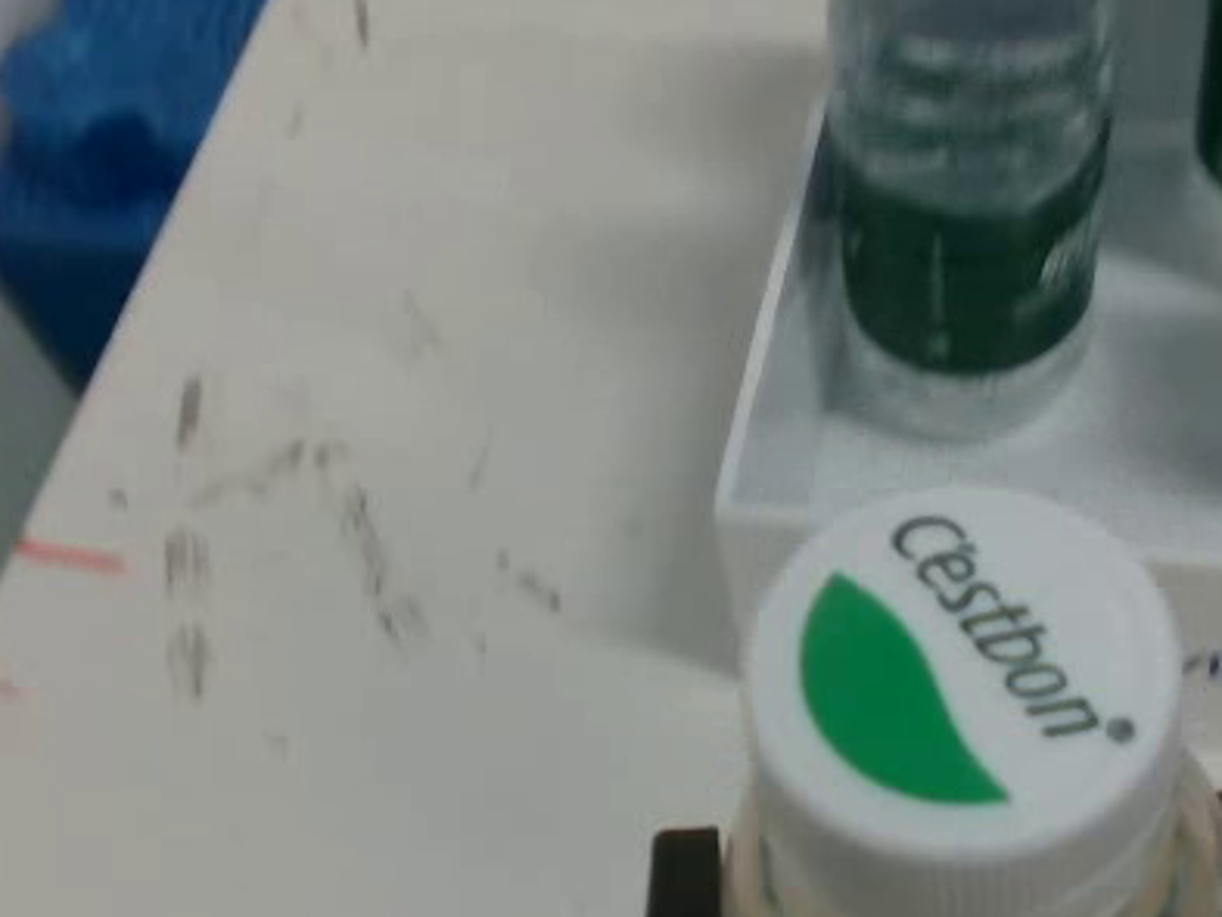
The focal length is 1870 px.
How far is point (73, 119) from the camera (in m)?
0.655
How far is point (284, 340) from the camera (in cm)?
53.2
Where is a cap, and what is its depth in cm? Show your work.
Location: (965, 663)
Opposite edges: (755, 749), (1180, 696)
Span in the image = √((1180 - 755)² + (749 - 696)²) = 428 px
Real span ≈ 3.2 cm
Depth = focal length · real span / span in the image = 1870 · 3.2 / 428 = 14.0 cm
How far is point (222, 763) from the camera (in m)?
0.469
